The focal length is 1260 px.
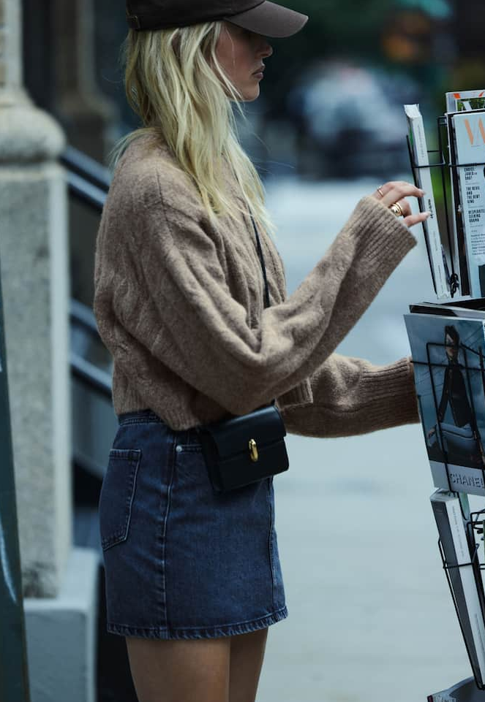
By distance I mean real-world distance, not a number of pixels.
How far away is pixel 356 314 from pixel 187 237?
373 millimetres

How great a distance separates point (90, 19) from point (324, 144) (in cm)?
3913

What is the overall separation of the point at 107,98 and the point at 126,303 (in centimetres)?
1277

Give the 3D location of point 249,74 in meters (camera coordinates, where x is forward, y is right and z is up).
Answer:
(2.55, 0.01, 0.56)

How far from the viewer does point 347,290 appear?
2.46m

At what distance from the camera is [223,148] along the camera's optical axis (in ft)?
8.41

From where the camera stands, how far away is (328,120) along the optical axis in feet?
182

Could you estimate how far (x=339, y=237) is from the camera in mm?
2436

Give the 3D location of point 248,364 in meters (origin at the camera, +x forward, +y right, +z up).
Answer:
(2.32, 0.01, -0.02)

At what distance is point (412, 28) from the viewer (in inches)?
1875

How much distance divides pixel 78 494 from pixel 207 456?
3190 millimetres

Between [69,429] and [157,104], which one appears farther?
[69,429]

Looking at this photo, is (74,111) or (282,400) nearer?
(282,400)

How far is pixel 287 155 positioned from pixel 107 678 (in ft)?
159

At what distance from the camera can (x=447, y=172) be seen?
2604mm

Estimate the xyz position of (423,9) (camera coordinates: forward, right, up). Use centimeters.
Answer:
(4150, 594, 1123)

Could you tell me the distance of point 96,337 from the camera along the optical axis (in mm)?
7194

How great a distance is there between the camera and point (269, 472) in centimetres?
252

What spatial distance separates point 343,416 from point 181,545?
63 centimetres

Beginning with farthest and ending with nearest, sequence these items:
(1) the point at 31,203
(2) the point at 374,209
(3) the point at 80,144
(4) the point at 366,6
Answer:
(4) the point at 366,6 → (3) the point at 80,144 → (1) the point at 31,203 → (2) the point at 374,209

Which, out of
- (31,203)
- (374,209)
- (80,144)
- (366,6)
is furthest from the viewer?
(366,6)

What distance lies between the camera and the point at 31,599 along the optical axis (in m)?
3.91

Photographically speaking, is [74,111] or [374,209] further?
[74,111]
